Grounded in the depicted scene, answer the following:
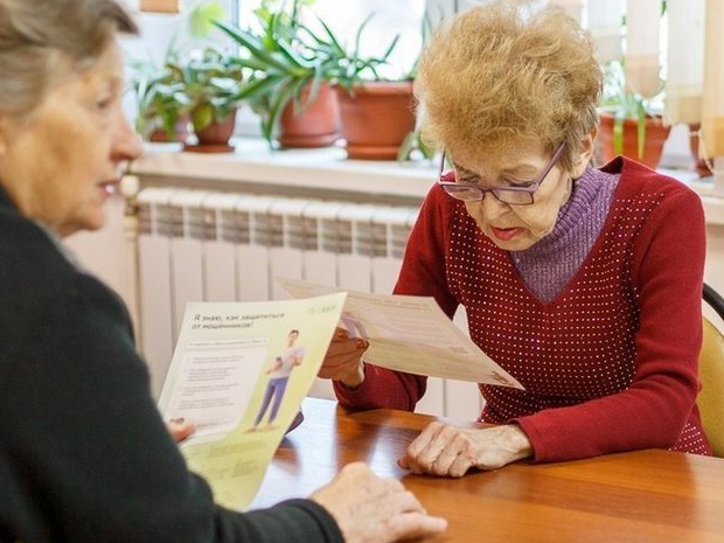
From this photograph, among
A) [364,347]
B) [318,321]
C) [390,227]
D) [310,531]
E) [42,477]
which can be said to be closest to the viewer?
[42,477]

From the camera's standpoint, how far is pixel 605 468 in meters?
1.60

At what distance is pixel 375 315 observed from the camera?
67.9 inches

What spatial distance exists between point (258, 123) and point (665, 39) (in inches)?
50.6

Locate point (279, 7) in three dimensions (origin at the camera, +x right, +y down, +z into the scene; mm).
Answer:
(-205, -658, 3316)

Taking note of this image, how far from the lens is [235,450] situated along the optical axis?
1470mm

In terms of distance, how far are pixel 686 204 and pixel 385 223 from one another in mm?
1139

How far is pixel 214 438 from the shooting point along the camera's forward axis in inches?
58.8

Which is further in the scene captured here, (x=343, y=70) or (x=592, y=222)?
(x=343, y=70)

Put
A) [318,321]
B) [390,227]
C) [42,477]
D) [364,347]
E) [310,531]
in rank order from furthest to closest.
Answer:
[390,227] → [364,347] → [318,321] → [310,531] → [42,477]

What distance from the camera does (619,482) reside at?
5.06 ft

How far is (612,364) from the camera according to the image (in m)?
1.88

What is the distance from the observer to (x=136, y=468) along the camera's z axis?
1092 mm

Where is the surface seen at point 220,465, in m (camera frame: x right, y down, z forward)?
(-0.16, 0.21, 1.46)

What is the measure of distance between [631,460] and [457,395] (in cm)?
128

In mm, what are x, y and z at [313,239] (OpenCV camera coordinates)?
(-111, -72, 3042)

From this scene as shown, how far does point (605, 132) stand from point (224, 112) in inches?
39.5

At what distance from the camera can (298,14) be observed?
3.26 metres

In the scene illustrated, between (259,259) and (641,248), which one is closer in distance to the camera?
(641,248)

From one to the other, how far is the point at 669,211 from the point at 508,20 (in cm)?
34

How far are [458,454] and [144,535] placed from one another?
57 cm

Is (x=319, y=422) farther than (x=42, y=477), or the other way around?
(x=319, y=422)

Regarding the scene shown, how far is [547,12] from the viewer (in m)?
1.80
